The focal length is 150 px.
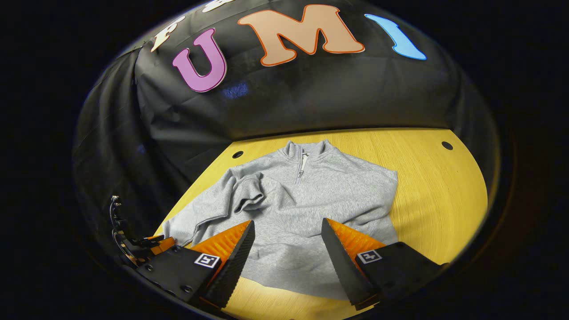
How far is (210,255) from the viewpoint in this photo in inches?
2.54

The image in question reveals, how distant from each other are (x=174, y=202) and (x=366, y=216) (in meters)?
1.053

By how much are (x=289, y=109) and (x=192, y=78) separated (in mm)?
452

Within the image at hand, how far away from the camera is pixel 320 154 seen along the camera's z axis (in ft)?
1.307

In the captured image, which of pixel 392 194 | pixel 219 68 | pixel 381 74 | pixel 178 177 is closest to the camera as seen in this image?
pixel 392 194

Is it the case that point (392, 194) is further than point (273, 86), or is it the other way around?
point (273, 86)

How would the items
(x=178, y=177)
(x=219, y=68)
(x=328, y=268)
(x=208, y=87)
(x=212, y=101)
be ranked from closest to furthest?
1. (x=328, y=268)
2. (x=219, y=68)
3. (x=208, y=87)
4. (x=212, y=101)
5. (x=178, y=177)

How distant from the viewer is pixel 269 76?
15.74 inches

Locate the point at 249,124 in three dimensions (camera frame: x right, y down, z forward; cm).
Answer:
(-15.3, -19.0, 57.7)

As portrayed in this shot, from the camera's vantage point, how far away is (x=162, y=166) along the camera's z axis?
2.182 ft

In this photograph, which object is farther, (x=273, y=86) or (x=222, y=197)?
(x=273, y=86)

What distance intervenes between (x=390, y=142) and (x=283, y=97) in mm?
411

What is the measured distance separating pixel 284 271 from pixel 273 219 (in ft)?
0.401

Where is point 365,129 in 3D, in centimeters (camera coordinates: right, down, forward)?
(31.6, -15.3, 48.0)

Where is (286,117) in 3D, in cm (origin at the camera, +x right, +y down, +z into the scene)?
(0.6, -20.1, 52.2)

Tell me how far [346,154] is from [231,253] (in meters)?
0.386

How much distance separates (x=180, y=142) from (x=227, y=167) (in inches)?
15.70

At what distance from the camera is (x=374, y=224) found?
0.182 metres

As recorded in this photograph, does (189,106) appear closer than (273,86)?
No

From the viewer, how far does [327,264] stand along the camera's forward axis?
17.2cm

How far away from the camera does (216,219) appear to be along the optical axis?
317 millimetres

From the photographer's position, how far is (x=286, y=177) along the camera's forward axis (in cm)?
39.6

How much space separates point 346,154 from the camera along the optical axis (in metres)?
0.379
